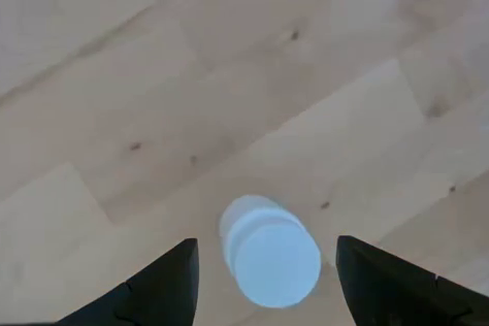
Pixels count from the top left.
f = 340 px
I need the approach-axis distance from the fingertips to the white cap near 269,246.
2.5 centimeters
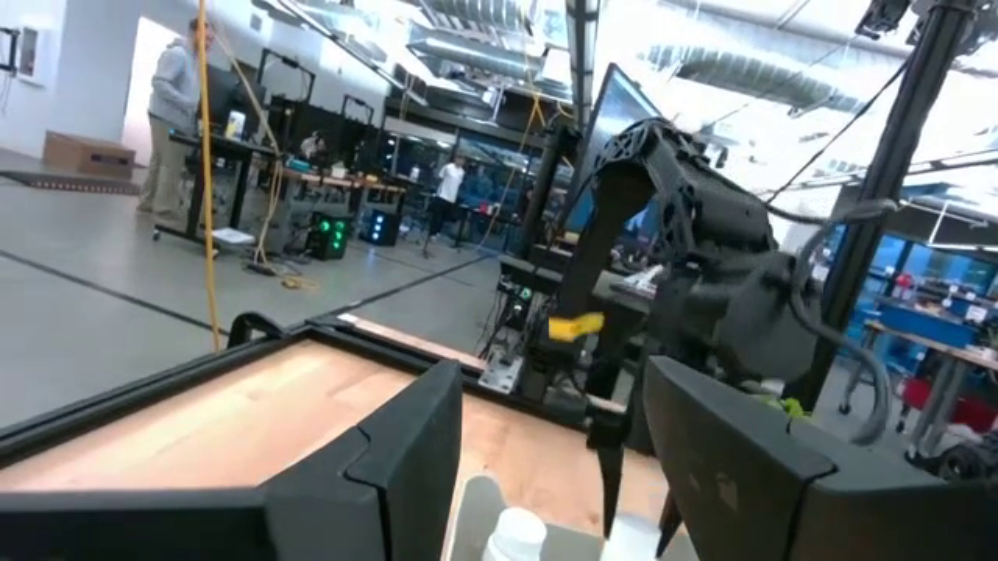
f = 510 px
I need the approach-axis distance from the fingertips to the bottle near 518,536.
17.9 centimeters
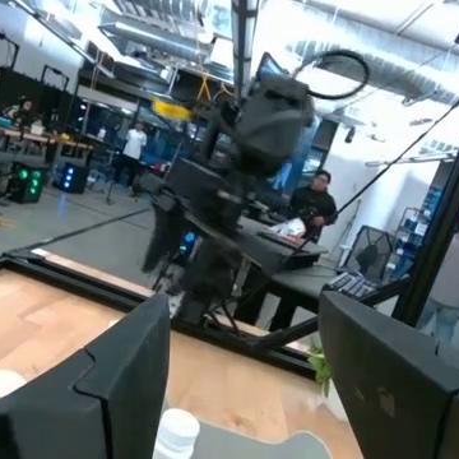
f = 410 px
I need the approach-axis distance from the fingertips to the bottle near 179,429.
18.7 centimeters
